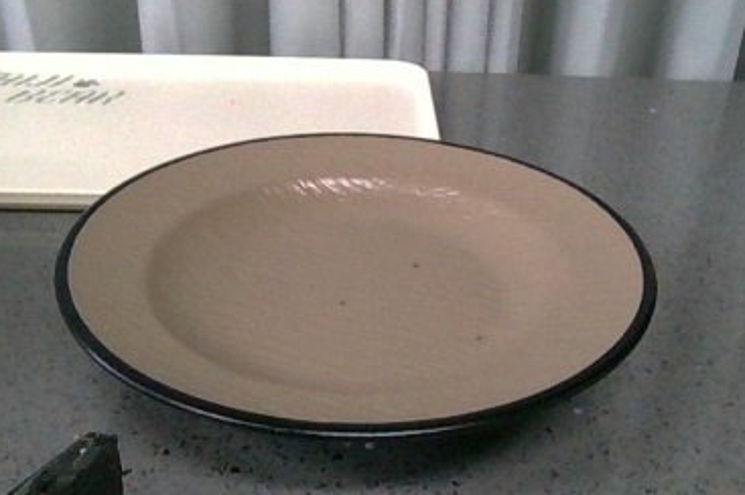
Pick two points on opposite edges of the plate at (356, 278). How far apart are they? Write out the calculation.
Actual size ≈ 21.1 cm
Edge pixels: (55, 287), (656, 287)
Apparent size = 656 − 55 = 601 px
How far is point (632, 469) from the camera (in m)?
0.278
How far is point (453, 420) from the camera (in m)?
0.230
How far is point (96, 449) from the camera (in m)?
0.094
